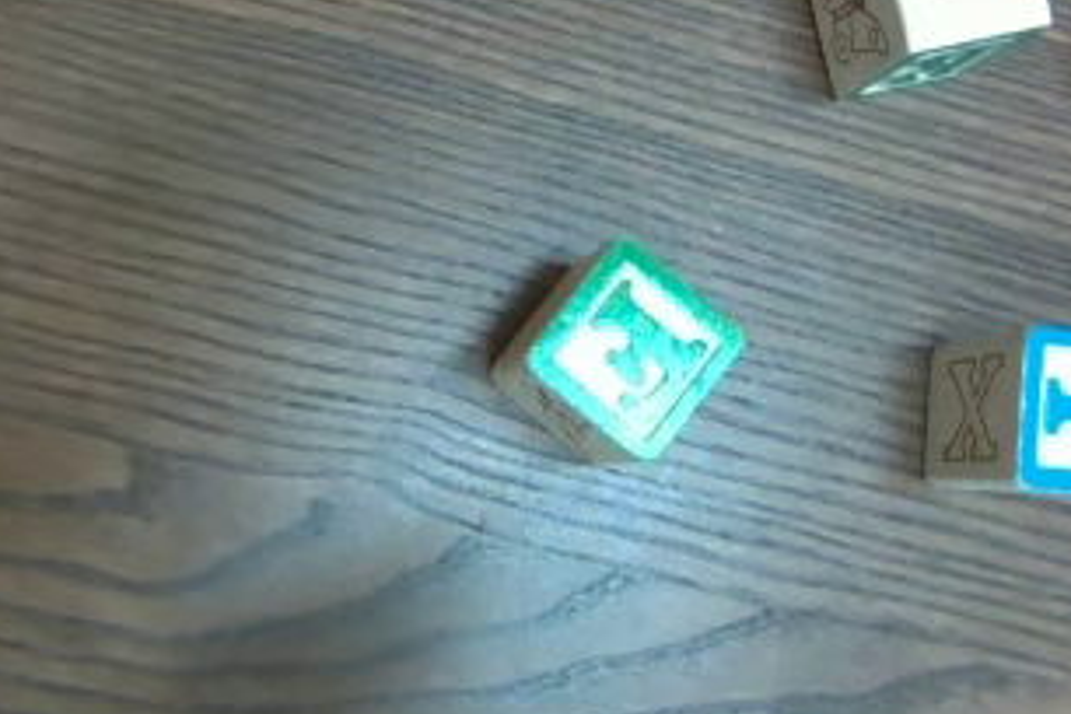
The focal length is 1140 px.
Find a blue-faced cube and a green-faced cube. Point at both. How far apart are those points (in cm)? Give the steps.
Blue-faced cube: at (1048, 397), depth: about 20.9 cm
Green-faced cube: at (621, 355), depth: about 20.2 cm
Difference in the image plane: about 8.1 cm
Depth difference = 20.9 - 20.2 = 0.7 cm
Straight-line distance = sqrt(difference in the image plane^2 + depth difference^2) = sqrt(8.1^2 + 0.7^2) = 8.1 cm
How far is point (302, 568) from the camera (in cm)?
22.5
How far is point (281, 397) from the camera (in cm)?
22.6
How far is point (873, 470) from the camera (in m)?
0.238
